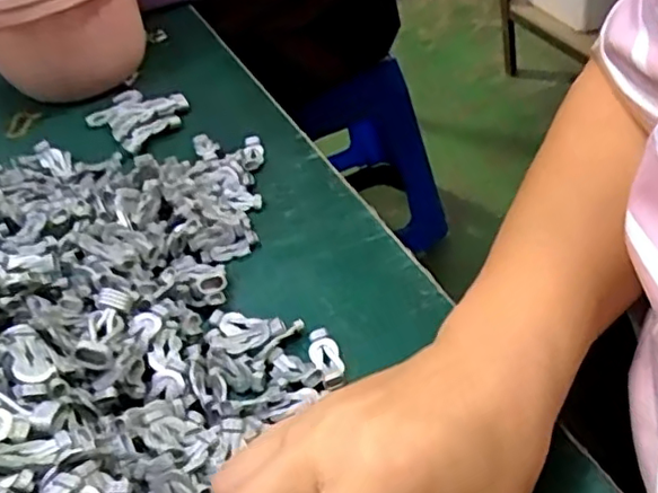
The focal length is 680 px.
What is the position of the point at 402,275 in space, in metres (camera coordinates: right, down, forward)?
(0.040, 0.016, 0.360)

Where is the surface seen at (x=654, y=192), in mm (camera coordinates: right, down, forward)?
(111, -19, 219)

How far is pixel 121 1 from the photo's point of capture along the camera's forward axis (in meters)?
0.569

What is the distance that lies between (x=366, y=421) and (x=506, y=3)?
1715mm

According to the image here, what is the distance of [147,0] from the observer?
68.9 cm

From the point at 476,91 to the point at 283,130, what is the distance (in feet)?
4.566

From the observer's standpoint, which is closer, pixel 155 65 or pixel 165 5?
pixel 155 65

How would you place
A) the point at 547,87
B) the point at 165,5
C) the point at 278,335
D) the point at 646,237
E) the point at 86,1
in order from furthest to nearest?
the point at 547,87 > the point at 165,5 > the point at 86,1 > the point at 278,335 > the point at 646,237

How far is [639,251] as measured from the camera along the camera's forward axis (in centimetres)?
22.4

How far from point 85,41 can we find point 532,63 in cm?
141.9

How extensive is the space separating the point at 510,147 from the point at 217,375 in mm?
1298

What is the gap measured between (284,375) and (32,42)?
0.373 m

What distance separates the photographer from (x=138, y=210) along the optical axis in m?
0.395

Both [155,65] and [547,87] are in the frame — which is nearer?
[155,65]

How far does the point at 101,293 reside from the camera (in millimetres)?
335

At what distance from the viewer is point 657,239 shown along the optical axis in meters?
0.216

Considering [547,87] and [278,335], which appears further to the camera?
[547,87]

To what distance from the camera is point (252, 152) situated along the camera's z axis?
477 millimetres

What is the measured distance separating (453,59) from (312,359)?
1727mm

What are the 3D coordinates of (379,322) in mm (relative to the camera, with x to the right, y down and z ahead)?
(26, 39, 342)

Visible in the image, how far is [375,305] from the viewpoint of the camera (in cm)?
35.0

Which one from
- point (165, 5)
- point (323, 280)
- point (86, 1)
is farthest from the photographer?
point (165, 5)

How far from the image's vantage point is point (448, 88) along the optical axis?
1.837 meters
